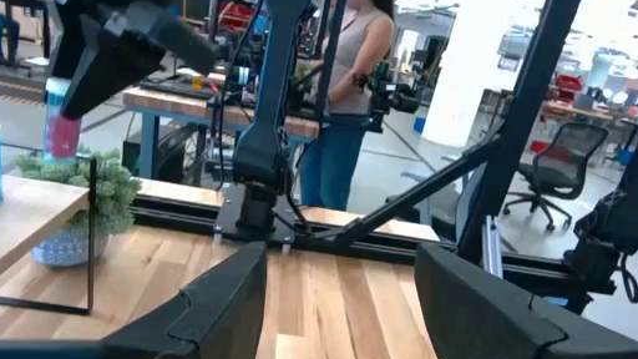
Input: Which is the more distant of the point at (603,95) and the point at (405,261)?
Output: The point at (603,95)
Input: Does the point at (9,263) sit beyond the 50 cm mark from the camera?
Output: No
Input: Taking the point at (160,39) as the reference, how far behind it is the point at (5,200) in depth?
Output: 8.1 cm
